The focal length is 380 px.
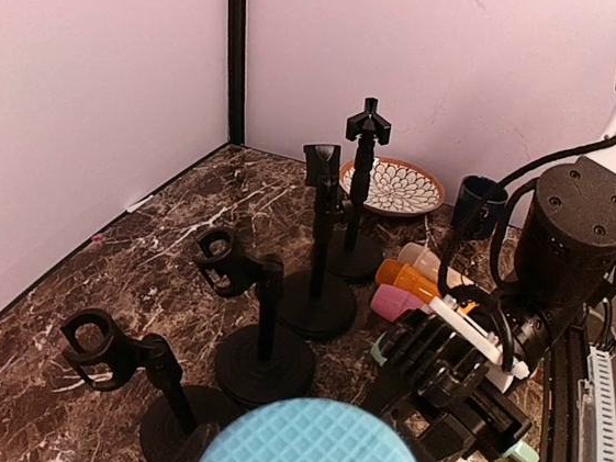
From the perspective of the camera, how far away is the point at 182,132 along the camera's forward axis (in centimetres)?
74.6

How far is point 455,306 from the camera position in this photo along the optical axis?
14.3 cm

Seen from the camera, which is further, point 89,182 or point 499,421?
point 89,182

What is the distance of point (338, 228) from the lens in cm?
60.4

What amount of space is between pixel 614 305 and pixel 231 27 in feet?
3.137

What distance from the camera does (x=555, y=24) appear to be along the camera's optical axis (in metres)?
0.504

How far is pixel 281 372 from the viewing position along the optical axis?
0.384m

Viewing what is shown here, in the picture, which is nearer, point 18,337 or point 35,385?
point 35,385

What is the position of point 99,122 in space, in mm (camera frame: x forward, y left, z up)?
(534, 339, 180)

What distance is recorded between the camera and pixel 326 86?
0.774m

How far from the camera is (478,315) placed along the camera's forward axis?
14.3 centimetres

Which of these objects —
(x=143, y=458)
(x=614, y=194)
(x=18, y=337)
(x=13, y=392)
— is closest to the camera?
(x=614, y=194)

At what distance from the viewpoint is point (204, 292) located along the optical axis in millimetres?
491

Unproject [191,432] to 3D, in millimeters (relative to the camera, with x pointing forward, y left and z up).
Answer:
(307, 108, -189)

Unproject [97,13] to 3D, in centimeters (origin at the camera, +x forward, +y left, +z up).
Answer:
(44.6, 31.6, 33.5)

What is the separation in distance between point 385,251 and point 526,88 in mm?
417

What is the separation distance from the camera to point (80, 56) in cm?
45.3

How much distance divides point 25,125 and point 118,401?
0.387 metres

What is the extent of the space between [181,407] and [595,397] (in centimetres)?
50.6

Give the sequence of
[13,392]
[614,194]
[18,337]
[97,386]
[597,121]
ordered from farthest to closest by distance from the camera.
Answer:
[597,121], [18,337], [13,392], [97,386], [614,194]

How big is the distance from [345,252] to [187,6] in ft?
1.813

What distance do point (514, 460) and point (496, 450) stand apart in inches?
9.28
